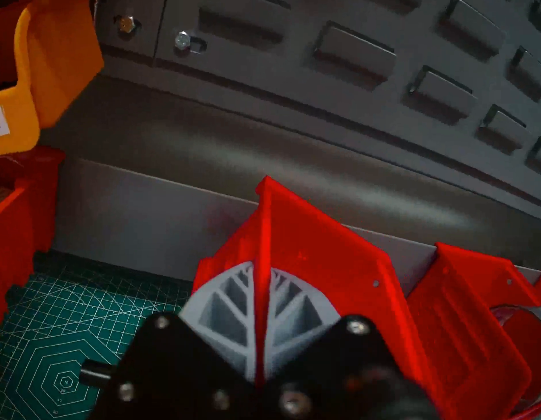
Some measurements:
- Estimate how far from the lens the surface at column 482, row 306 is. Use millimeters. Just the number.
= 169
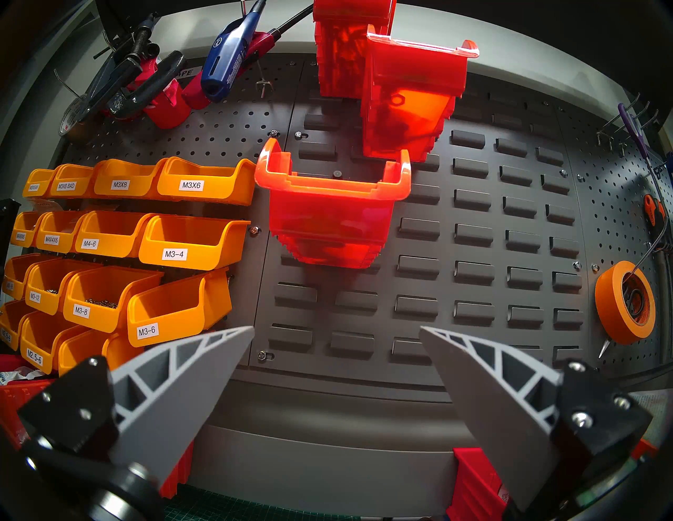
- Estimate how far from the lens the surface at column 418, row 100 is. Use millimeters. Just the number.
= 228
